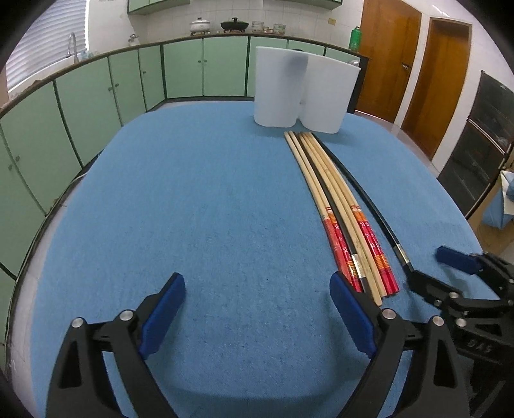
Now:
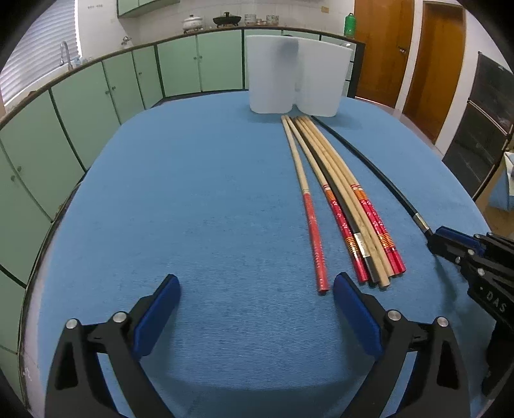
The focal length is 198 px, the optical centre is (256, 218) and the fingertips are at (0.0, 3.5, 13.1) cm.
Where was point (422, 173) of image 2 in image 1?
[417, 195]
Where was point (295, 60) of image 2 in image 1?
[302, 75]
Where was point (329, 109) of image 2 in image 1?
[332, 126]
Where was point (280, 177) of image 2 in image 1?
[283, 194]
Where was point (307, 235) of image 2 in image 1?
[308, 255]
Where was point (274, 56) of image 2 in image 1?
[283, 70]
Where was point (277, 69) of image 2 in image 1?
[285, 83]
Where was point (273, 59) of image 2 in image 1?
[281, 73]
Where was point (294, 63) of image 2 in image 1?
[301, 78]
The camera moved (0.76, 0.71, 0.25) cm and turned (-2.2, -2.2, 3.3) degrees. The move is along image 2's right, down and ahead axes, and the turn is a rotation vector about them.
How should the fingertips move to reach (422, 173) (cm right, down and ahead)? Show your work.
Same point in image 1: (417, 195)
Lens distortion: too large to triangulate
Depth by eye: about 19.9 cm
Right of the camera: about 23.6 cm
Down from the camera: about -6.4 cm
From the fingertips = (right, down, depth) - fingertips = (23.6, -6.4, 19.9) - (0.0, 3.5, 13.1) = (23.6, -9.9, 6.8) cm
Is that point where the fingertips would close? no
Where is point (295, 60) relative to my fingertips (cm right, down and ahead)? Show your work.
Same point in image 1: (302, 75)
Lens distortion: too large to triangulate
Depth by eye: about 19.3 cm
Right of the camera: about 5.1 cm
Down from the camera: about -20.7 cm
From the fingertips = (right, down, depth) - fingertips = (5.1, -20.7, 19.3) - (0.0, 3.5, 13.1) = (5.1, -24.2, 6.2) cm
Is that point where the fingertips would close? no
